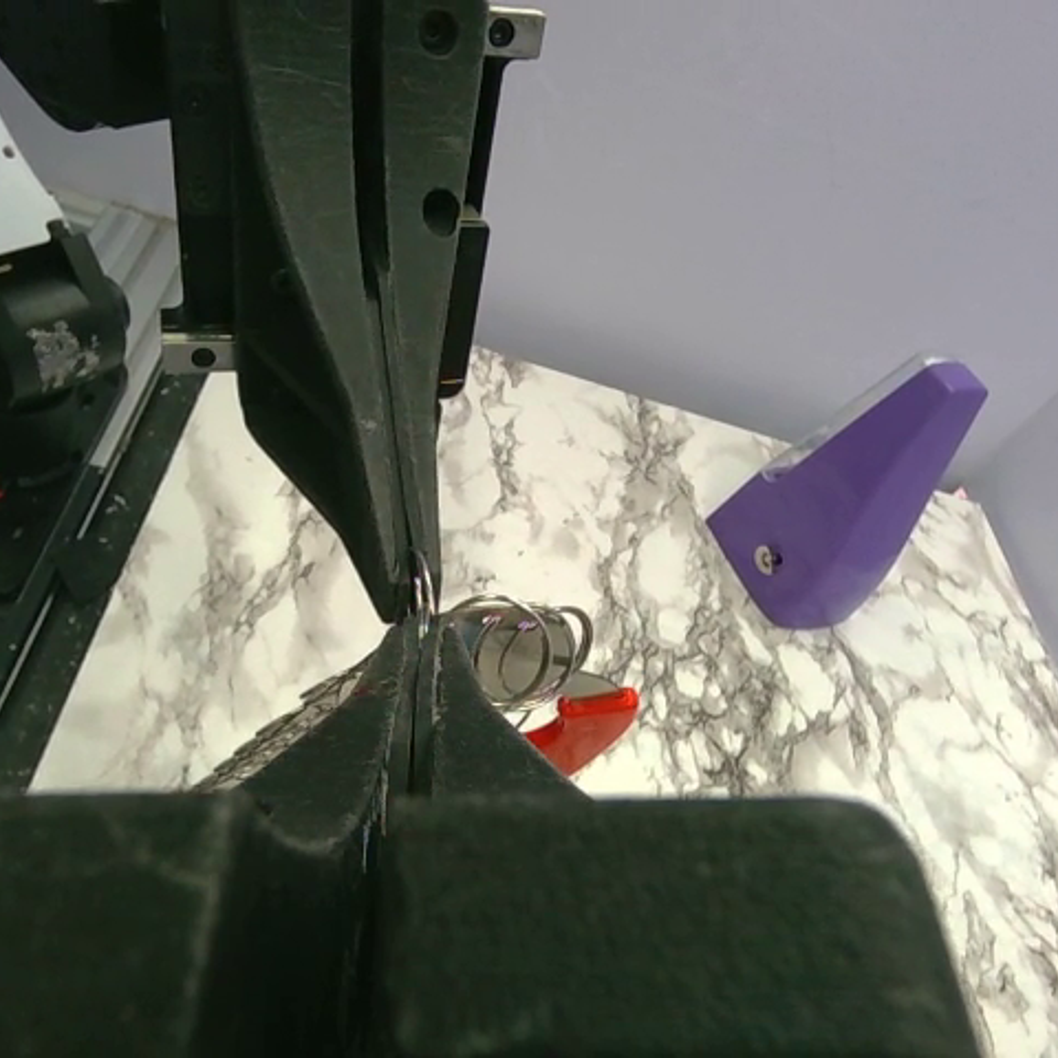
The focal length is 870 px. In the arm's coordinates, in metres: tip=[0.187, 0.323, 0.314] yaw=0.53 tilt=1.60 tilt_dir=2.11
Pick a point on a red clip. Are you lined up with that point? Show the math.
Red clip: at (585, 726)
Going straight down, the gripper lands at: (212, 1036)
Gap right in the picture ≈ 0.055 m
Gap up in the picture ≈ 0.021 m
Picture right, in the arm's axes = (cos(yaw), sin(yaw)) = (cos(0.53), sin(0.53)) = (0.863, 0.506)
Picture up, in the arm's axes = (-sin(yaw), cos(yaw)) = (-0.506, 0.863)
Move = gap right * picture right + gap up * picture up = 0.055 * (0.863, 0.506) + 0.021 * (-0.506, 0.863) = (0.037, 0.046) m
New position = tip + move = (0.187, 0.323) + (0.037, 0.046) = (0.224, 0.369) m
Length of the move = sqrt(0.037^2 + 0.046^2) = 0.059 m
Lined up (within 0.02 m)? 0.059 >= 0.02, so no
